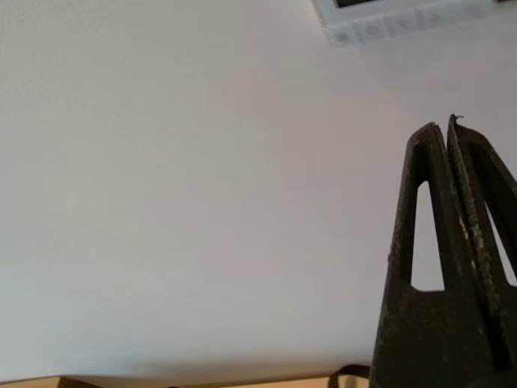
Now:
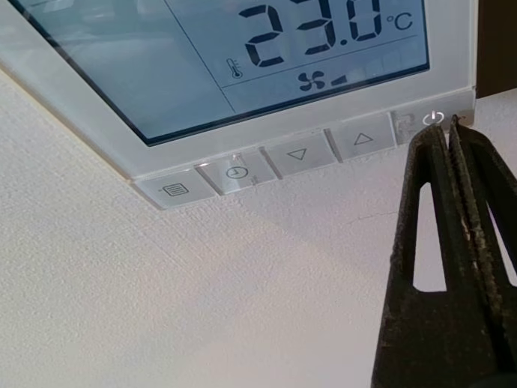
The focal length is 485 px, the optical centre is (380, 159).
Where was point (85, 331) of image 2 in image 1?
[267, 170]
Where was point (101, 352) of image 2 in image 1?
[270, 191]
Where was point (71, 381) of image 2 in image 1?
[246, 214]
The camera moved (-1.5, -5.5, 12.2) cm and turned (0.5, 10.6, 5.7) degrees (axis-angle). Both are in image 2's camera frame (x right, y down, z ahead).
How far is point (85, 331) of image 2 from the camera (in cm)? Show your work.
Match in image 1: (267, 170)
Lens distortion: small
Without the rotation = (267, 170) rotated by (-0.5, -10.6, -5.7) degrees = (169, 192)
Parallax in y = 192 − 331 = -139 px
Pixels from centre = 192 − 159 = 33 px
Depth = (focal length × move down − pixels from centre × move ahead) / parallax = (485 × (-5.5) − 33 × 12.2) / (-139) = (-2667.5 − 402.6) / (-139) = -3070.1 / (-139) = 22.1 cm
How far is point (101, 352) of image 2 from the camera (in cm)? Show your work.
Match in image 1: (270, 191)
Lens distortion: small
Without the rotation = (270, 191) rotated by (-0.5, -10.6, -5.7) degrees = (175, 213)
Parallax in y = 213 − 352 = -139 px
Pixels from centre = 213 − 159 = 54 px
Depth = (focal length × move down − pixels from centre × move ahead) / parallax = (485 × (-5.5) − 54 × 12.2) / (-139) = (-2667.5 − 658.8) / (-139) = -3326.3 / (-139) = 23.9 cm
